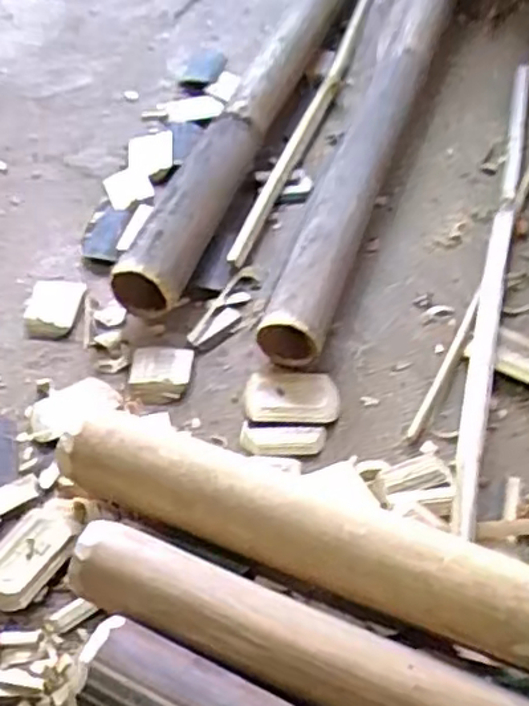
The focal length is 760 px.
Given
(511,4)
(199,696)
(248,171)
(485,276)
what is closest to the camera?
(199,696)

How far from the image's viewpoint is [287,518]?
1.369 ft

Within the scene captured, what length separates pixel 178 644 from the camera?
38.6cm

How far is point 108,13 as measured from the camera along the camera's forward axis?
887 millimetres

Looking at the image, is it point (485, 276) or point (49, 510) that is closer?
point (49, 510)

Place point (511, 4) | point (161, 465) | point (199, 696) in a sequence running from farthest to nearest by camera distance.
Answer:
1. point (511, 4)
2. point (161, 465)
3. point (199, 696)

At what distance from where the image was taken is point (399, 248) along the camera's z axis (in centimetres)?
66.6

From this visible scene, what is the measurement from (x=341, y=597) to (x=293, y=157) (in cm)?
43.9

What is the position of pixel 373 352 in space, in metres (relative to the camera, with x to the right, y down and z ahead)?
(0.085, 0.000, 0.590)

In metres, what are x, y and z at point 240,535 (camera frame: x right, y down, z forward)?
(-0.014, 0.105, 0.426)

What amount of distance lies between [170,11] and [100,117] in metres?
0.18

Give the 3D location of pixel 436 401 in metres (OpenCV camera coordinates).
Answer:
(0.127, 0.036, 0.556)

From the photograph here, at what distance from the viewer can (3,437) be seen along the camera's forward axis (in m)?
0.52

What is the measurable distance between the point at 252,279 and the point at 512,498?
269 millimetres

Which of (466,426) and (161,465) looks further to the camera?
(466,426)

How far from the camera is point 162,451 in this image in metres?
0.45

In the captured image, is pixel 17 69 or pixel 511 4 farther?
pixel 511 4

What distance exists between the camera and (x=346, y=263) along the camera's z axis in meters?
0.61

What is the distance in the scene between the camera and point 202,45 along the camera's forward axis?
33.46 inches

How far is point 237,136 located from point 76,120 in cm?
20.1

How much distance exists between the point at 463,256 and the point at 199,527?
1.160ft

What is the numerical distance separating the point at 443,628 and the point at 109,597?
0.18m

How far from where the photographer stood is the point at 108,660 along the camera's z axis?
0.37 meters
